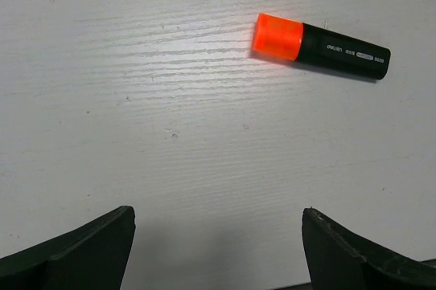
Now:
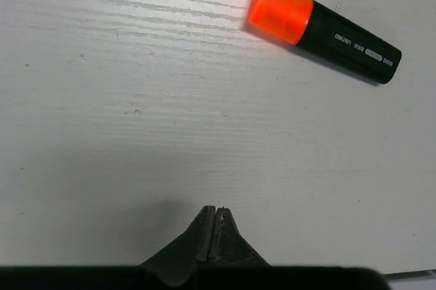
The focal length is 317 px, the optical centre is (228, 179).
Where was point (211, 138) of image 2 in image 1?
[238, 149]
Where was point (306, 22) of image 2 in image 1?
[299, 41]
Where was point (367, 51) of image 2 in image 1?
[358, 54]
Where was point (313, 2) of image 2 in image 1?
[303, 25]
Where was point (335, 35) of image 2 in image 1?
[327, 46]
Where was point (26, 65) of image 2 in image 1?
[87, 112]
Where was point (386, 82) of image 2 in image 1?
[382, 77]
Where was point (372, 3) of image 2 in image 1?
[354, 17]
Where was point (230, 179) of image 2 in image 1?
[260, 183]
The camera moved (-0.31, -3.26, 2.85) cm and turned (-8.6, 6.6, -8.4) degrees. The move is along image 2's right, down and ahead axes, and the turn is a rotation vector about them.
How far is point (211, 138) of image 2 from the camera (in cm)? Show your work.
In image 1: (238, 149)
Lens distortion: small
With the camera's turn undone = (238, 149) rotated by (8.6, -6.6, 8.4) degrees = (209, 99)
Parallax in y = 99 - 138 = -39 px
Pixels from centre = 99 - 179 = -80 px
Depth = (focal length * move down - pixels from centre * move ahead) / parallax = (317 * (-3.26) - (-80) * 2.85) / (-39) = (-1033.42 - (-228)) / (-39) = -805.42 / (-39) = 20.7 cm
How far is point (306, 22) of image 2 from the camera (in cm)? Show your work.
In image 1: (299, 41)
Lens distortion: small
With the camera's turn undone = (299, 41) rotated by (8.6, -6.6, 8.4) degrees = (289, -5)
Parallax in y = -5 - 22 = -27 px
Pixels from centre = -5 - 179 = -184 px
Depth = (focal length * move down - pixels from centre * move ahead) / parallax = (317 * (-3.26) - (-184) * 2.85) / (-27) = (-1033.42 - (-524.4)) / (-27) = -509.02 / (-27) = 18.9 cm
